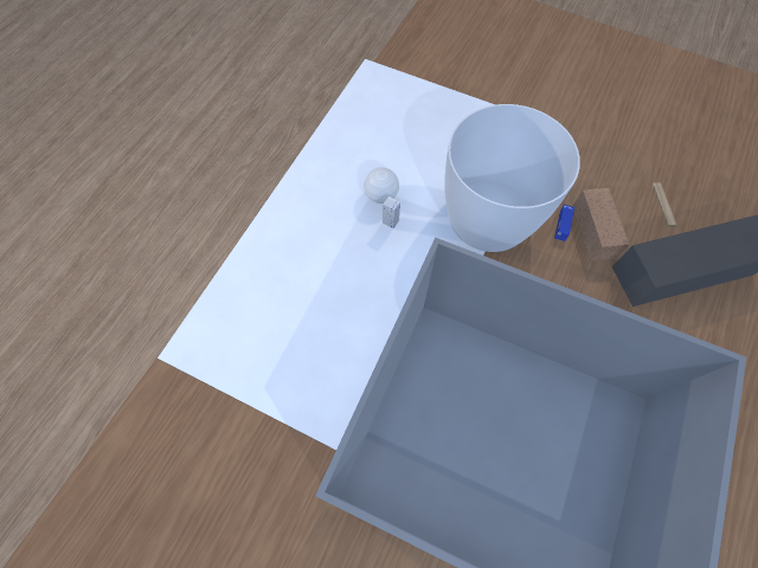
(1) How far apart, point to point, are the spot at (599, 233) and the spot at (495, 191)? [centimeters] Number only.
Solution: 17.5
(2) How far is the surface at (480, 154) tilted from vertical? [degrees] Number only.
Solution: 10
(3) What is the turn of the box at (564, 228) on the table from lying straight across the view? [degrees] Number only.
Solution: 72
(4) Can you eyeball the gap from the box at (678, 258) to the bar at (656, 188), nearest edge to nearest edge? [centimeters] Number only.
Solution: 4.2
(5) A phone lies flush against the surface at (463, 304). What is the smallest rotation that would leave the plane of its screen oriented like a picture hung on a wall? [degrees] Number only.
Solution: 0
